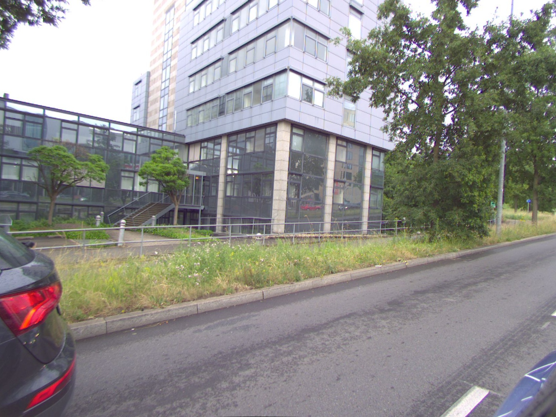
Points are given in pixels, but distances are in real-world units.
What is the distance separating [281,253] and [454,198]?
10.1 metres

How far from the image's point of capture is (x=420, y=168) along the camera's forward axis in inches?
503

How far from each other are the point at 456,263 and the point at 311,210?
1683cm

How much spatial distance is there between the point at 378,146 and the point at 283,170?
11.7 meters

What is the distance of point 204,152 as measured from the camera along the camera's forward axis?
3344 centimetres

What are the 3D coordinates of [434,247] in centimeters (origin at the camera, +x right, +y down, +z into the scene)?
(480, 116, 1089)

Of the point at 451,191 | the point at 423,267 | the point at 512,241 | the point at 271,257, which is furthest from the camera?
the point at 512,241

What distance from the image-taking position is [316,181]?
26.5 m

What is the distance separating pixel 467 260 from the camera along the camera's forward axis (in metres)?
10.2

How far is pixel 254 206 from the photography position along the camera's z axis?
2627 centimetres

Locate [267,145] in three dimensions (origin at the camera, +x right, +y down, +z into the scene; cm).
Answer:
(-94, -515, 2902)

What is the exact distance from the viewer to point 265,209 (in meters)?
25.3

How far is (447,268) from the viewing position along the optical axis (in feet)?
28.6

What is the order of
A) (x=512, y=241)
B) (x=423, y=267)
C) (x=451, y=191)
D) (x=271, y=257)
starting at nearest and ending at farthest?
(x=271, y=257) < (x=423, y=267) < (x=451, y=191) < (x=512, y=241)

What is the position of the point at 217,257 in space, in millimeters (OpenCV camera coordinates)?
(-1179, 918, 6636)

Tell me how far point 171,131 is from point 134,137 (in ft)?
12.3

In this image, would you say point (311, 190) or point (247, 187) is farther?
point (247, 187)

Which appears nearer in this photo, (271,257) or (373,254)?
(271,257)

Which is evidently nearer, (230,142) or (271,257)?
(271,257)

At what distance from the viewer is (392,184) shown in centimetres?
1350

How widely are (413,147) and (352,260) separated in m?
9.65

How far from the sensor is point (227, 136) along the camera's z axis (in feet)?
97.5

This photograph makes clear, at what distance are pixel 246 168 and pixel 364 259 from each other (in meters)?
19.7
